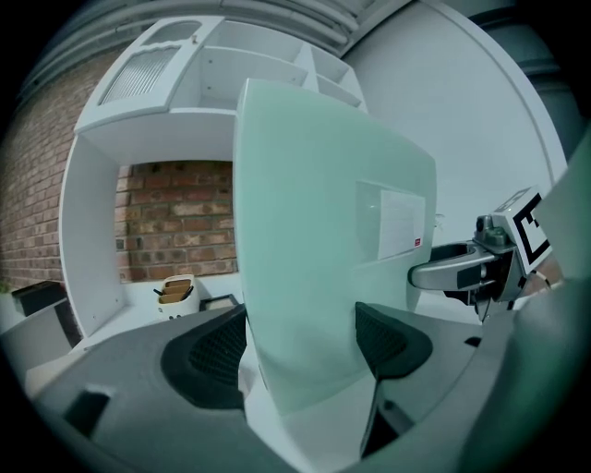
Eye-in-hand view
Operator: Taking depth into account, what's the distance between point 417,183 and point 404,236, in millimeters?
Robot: 51
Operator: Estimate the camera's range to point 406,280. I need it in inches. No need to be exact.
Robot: 4
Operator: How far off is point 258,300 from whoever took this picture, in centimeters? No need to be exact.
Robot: 6
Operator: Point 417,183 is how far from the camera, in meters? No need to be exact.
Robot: 0.10
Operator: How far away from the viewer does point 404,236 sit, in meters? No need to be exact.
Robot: 0.10
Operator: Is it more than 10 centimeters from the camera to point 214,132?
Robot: yes
